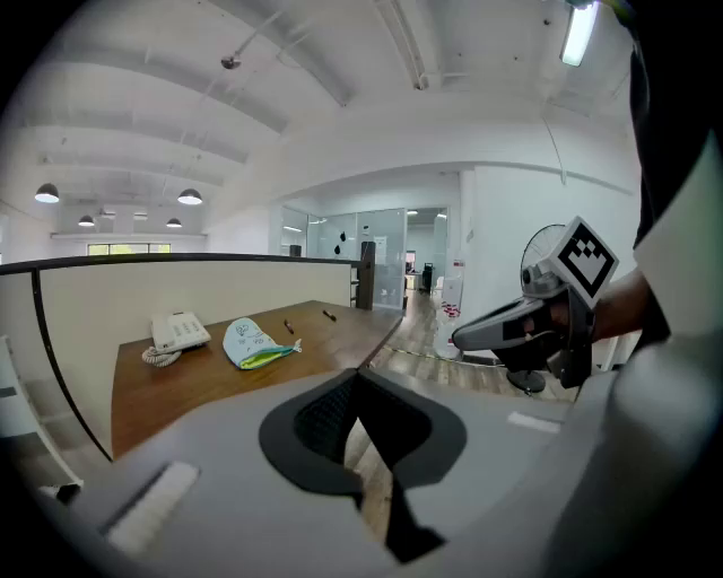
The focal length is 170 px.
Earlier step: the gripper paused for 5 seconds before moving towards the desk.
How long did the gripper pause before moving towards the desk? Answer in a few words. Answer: 5 seconds
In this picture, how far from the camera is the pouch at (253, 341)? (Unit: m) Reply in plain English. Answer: In this image, the depth of the pouch at (253, 341) is roughly 0.40 meters.
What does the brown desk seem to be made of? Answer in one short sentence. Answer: The desk seems to be made of wood.
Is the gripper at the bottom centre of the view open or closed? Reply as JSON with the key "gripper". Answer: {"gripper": "open"}
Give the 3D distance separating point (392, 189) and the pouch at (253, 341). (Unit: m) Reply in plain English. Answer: The segment joining point (392, 189) and the pouch at (253, 341) has a length of 4.08 meters.
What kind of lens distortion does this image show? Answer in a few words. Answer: Wide-angle fisheye distortion
